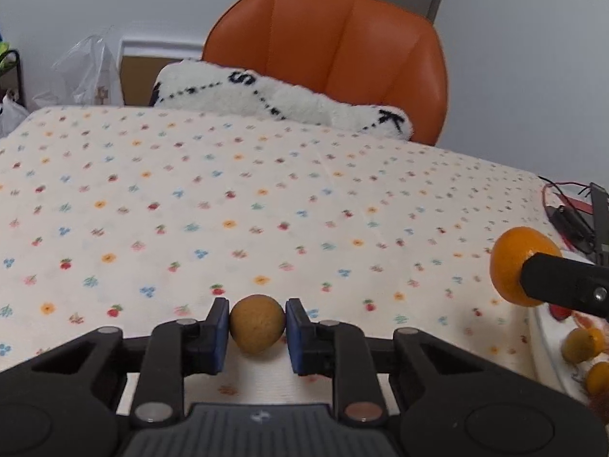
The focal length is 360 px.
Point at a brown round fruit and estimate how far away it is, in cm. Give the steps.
Position in the image: (256, 325)
Edges: (241, 299), (272, 345)
Size in pixels = sqrt((272 - 241)^2 + (345 - 299)^2) = 55 px
Real size: about 2.3 cm
Distance = focal length * real size / size in pixels = 360 * 2.3 / 55 = 15.1 cm
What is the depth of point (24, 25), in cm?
117.2
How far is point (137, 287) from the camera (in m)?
0.183
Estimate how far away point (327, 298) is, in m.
0.202
